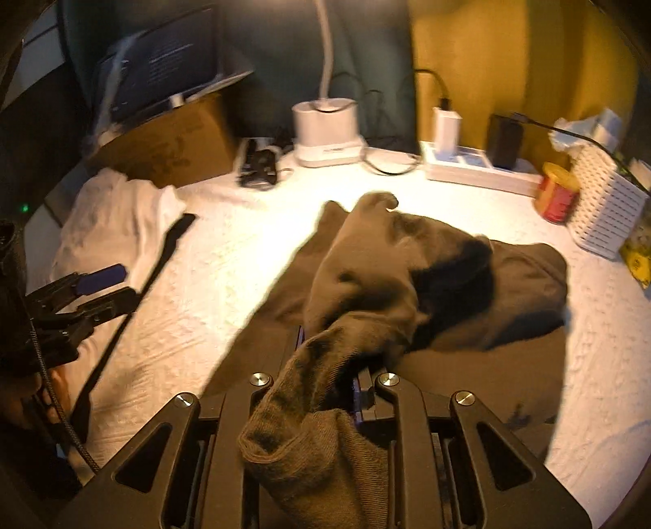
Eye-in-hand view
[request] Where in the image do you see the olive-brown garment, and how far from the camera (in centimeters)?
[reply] [467, 285], 14.9 cm
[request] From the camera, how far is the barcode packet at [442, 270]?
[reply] I can't answer that: there isn't a barcode packet in the photo.
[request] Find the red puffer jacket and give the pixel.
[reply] This photo doesn't show any red puffer jacket.
